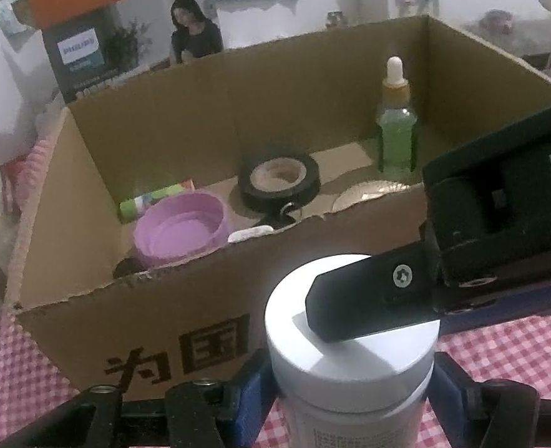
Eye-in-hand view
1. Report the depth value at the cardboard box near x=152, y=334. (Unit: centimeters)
18.8 centimetres
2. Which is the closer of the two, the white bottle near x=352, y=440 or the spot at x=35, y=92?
the white bottle near x=352, y=440
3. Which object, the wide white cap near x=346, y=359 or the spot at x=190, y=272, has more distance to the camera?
the spot at x=190, y=272
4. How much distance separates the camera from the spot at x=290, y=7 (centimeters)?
170.8 centimetres
